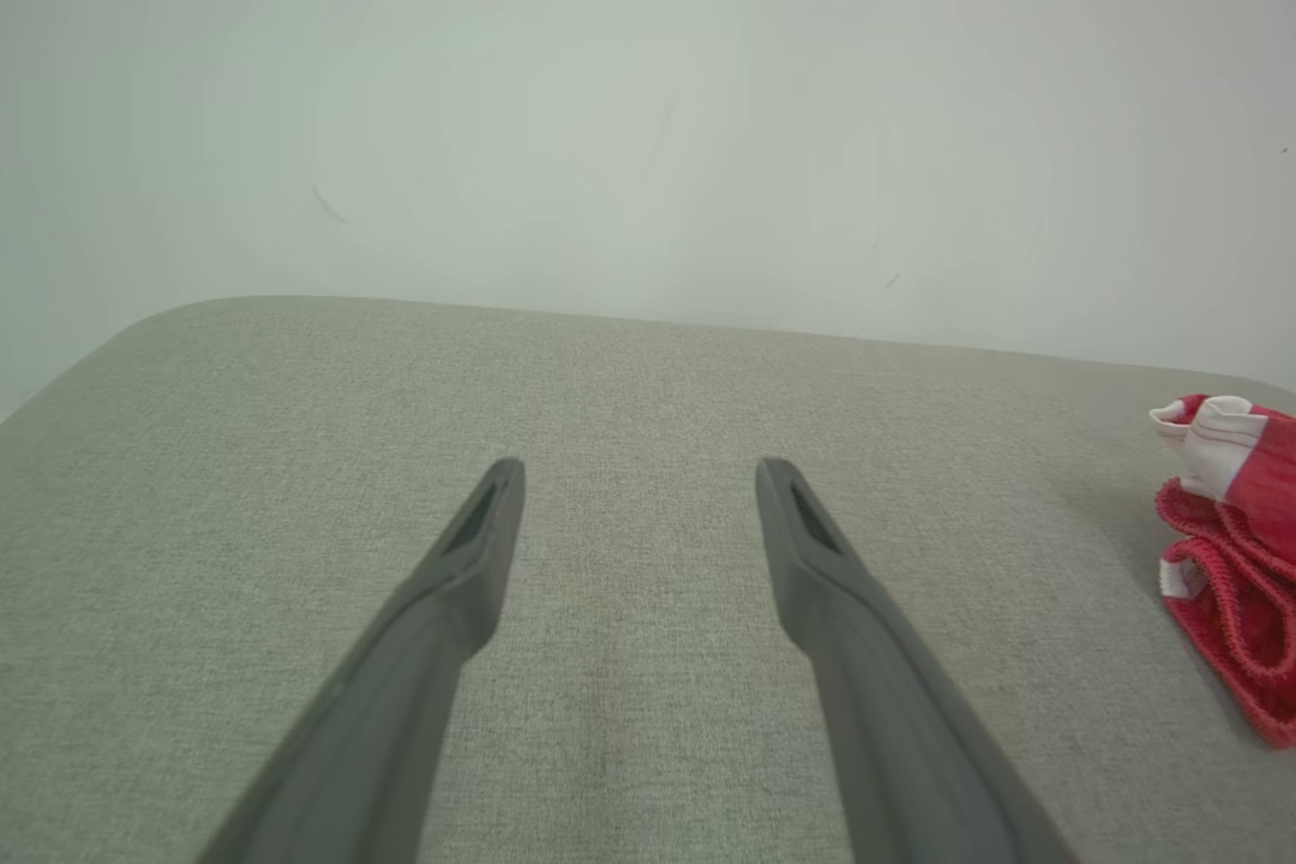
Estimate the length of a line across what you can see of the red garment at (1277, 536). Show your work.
Physical span ≈ 12.8 cm
Edge pixels: (1277, 412), (1277, 747)
Span in pixels = 747 − 412 = 335 px
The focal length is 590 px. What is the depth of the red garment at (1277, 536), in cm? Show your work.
Distance = focal length × physical span ÷ span in pixels = 590 × 12.8 ÷ 335 = 22.5 cm
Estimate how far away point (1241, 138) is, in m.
0.546
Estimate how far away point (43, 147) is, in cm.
49.7
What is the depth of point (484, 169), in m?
0.532
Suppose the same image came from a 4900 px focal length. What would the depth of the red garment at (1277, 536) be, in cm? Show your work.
Distance = focal length × physical span ÷ span in pixels = 4900 × 12.8 ÷ 335 = 187.2 cm
